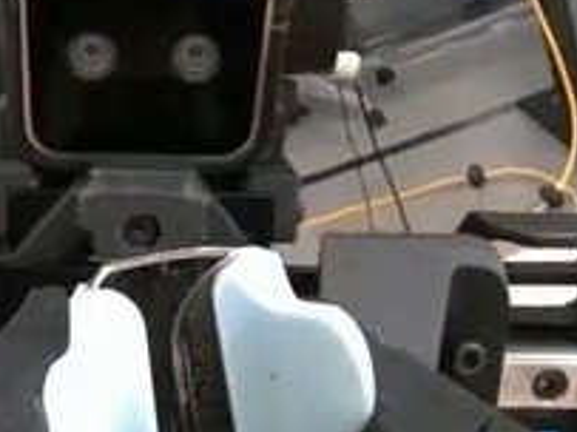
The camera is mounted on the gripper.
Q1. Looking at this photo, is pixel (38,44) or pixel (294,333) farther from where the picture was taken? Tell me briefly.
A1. It would be pixel (38,44).

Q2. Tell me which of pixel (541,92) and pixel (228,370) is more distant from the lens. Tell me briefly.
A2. Pixel (541,92) is deeper.

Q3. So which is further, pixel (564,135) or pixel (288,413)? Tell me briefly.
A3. Farther: pixel (564,135)

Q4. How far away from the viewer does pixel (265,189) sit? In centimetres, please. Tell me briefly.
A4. 16.8 cm or so.

